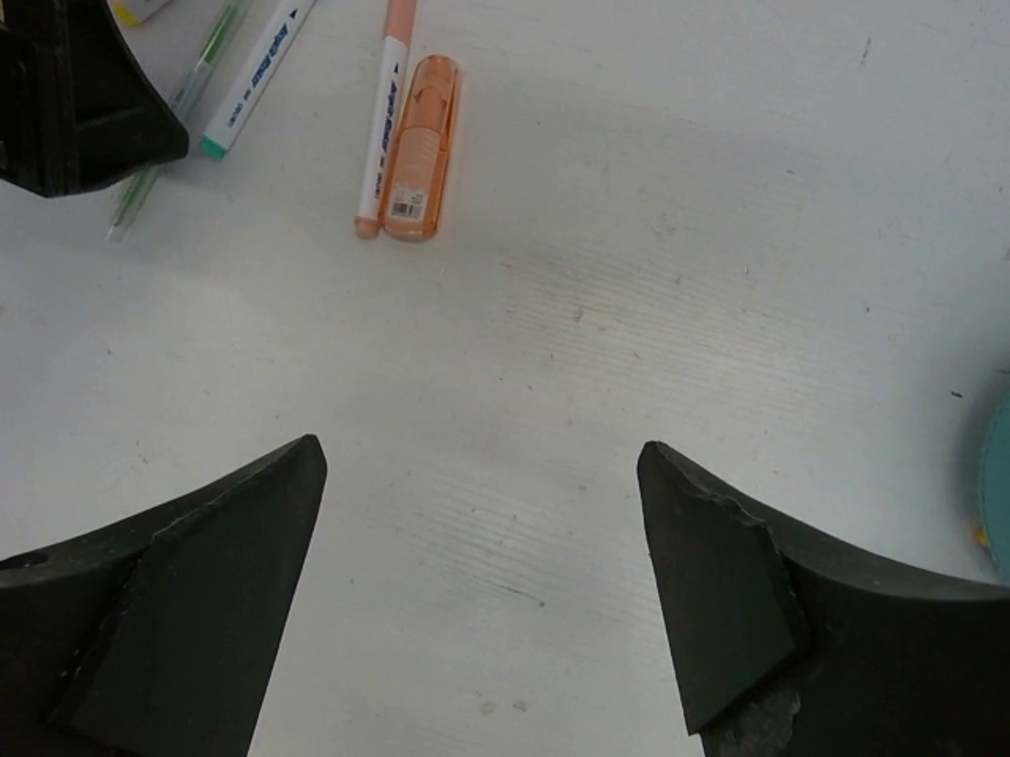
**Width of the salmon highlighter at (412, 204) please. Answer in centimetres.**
2.6 centimetres

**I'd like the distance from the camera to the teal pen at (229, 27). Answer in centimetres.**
30.5 centimetres

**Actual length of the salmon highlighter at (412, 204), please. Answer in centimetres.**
8.6 centimetres

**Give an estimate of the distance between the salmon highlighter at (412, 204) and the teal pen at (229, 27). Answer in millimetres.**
138 millimetres

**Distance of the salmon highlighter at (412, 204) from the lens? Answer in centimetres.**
28.0 centimetres

